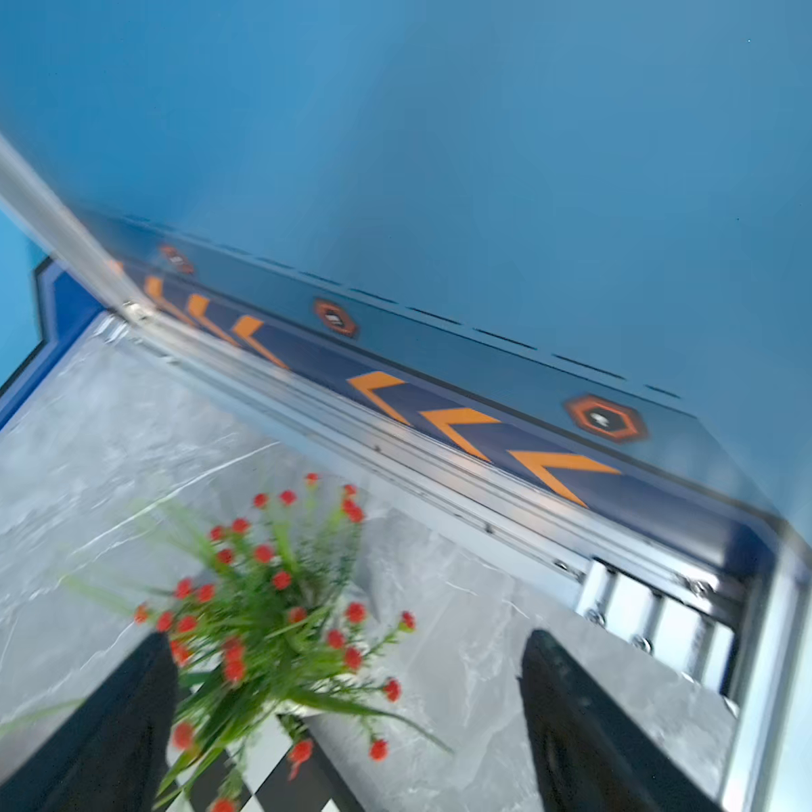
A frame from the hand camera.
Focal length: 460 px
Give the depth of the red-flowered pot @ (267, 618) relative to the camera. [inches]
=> approx. 9.0 inches
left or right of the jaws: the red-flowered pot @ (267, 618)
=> left
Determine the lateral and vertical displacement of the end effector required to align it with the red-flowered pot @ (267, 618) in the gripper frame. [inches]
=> left 1.6 inches, down 4.2 inches
